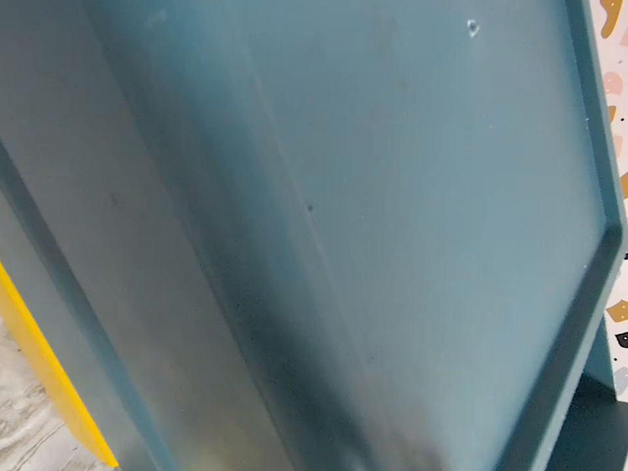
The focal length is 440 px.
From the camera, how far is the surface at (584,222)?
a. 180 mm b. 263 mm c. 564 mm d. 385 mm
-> a
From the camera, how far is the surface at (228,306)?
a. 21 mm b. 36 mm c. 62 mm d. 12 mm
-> c
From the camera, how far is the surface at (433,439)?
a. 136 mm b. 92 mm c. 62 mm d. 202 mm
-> b
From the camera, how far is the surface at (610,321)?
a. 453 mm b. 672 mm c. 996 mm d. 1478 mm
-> b
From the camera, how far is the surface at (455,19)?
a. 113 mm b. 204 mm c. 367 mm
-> a
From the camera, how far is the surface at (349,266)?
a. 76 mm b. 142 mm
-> a
